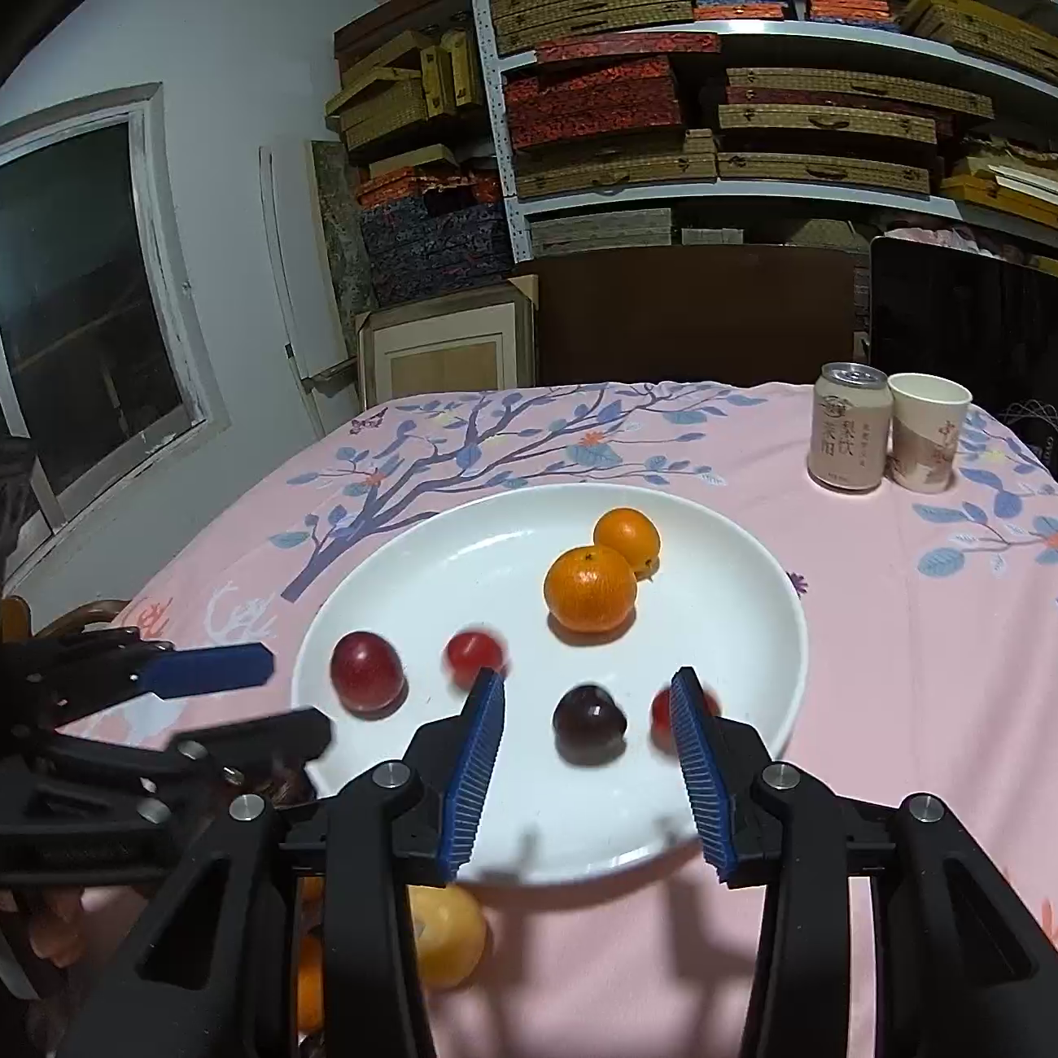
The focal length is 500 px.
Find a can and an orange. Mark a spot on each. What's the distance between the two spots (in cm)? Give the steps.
Can: pixel (850, 395), depth ≈ 31.5 cm
Orange: pixel (588, 582), depth ≈ 24.6 cm
Gap in the image plane ≈ 23.0 cm
Depth gap = 31.5 − 24.6 = 6.9 cm
Total distance = √(gap in the image plane² + depth gap²) = √(23.0² + 6.9²) = 24.0 cm
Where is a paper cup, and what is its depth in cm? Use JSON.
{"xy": [932, 405], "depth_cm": 29.4}
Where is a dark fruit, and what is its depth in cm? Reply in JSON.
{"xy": [366, 670], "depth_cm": 21.7}
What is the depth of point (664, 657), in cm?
24.6
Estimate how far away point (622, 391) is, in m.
0.55
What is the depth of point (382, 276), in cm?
141.9
